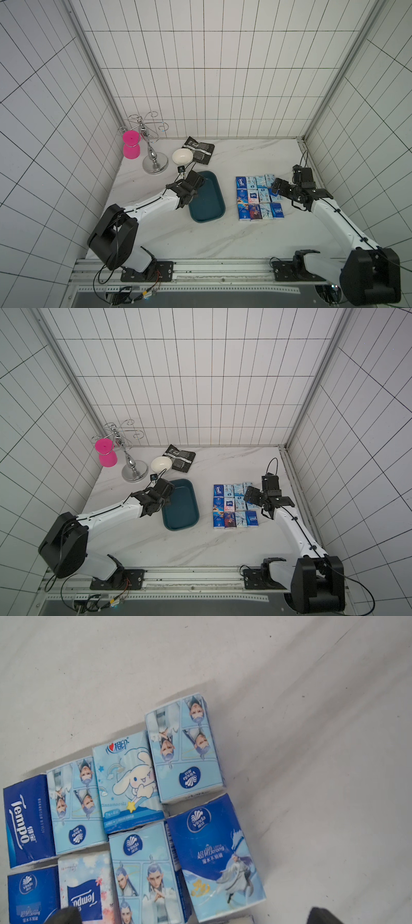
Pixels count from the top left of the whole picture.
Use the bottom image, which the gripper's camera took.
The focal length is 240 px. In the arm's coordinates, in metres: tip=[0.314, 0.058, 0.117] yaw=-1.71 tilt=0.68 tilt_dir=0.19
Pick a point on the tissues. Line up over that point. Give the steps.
Tissues: pixel (142, 808)
Spot straight below the gripper: (221, 882)
Offset right in the image ≈ -0.063 m
Offset up in the image ≈ 0.050 m
Image right, in the arm's axes = (cos(yaw), sin(yaw)) = (cos(-1.71), sin(-1.71)) = (-0.139, -0.990)
Image up, in the arm's axes = (-sin(yaw), cos(yaw)) = (0.990, -0.139)
Move = offset right × image right + offset up × image up = -0.063 × (-0.139, -0.990) + 0.050 × (0.990, -0.139) = (0.058, 0.055) m
Target = tip + move = (0.314, 0.058) + (0.058, 0.055) = (0.372, 0.113) m
Distance to move = √(0.058² + 0.055²) = 0.080 m
Lined up already (within 0.02 m)? 0.080 ≥ 0.02, so no
